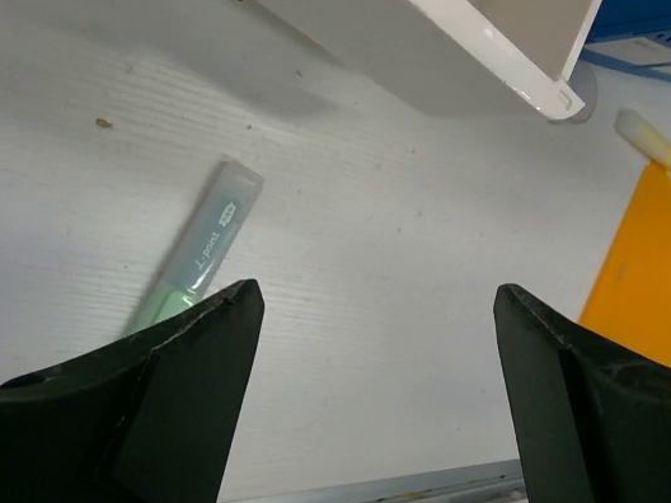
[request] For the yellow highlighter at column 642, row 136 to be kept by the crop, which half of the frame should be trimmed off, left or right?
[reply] left
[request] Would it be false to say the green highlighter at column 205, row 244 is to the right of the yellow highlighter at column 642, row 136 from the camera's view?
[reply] yes
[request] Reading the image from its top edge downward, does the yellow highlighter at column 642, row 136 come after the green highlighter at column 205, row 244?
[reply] no
